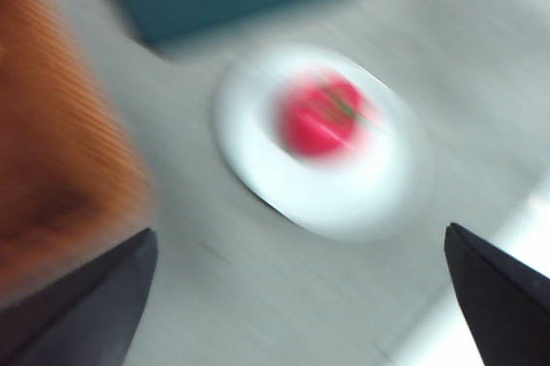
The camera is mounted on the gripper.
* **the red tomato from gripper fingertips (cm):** 26
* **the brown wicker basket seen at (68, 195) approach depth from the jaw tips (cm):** 18
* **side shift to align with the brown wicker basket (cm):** 17 left
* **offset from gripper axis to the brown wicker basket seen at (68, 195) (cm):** 17 left / 8 down
